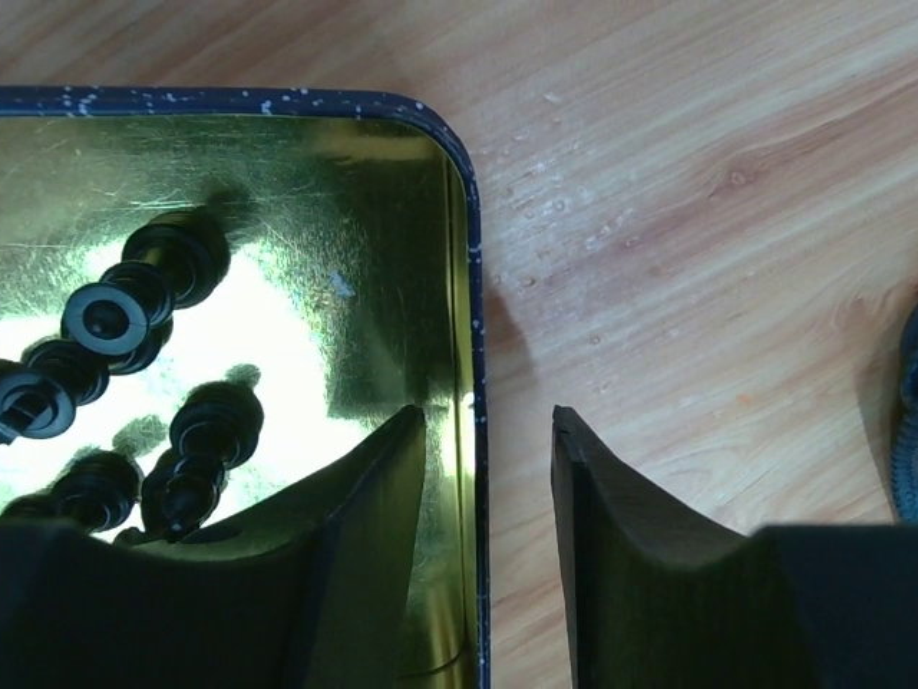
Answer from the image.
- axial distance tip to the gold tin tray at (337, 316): 0.6in
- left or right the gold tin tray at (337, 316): left
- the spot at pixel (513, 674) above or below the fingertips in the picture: below
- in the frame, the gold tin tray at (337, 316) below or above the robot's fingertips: above
